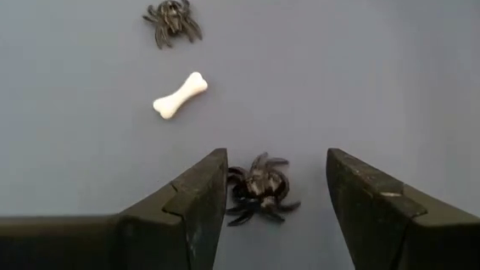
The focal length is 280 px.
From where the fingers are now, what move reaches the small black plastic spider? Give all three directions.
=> 0.7 cm left, 1.0 cm down and 0.3 cm back
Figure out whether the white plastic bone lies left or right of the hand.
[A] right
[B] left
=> [B]
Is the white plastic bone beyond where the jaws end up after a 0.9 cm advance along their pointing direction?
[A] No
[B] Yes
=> [B]
